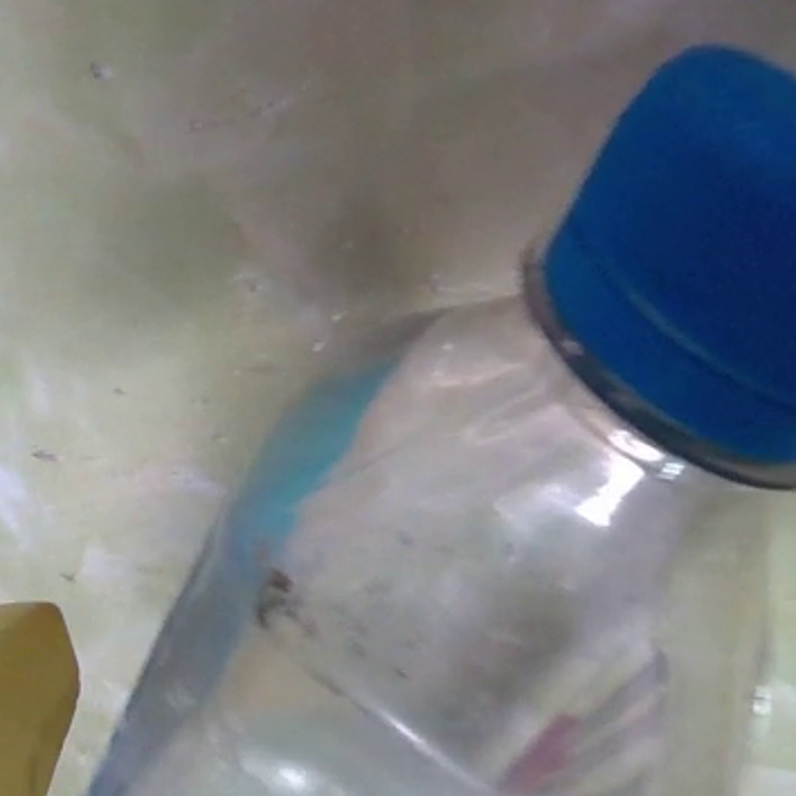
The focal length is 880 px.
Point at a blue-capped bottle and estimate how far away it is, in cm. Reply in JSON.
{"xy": [727, 320], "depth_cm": 6.1}
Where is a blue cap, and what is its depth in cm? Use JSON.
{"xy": [758, 259], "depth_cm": 5.9}
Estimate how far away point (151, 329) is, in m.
0.13
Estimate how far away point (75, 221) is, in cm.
12.9
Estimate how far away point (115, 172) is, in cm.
12.3
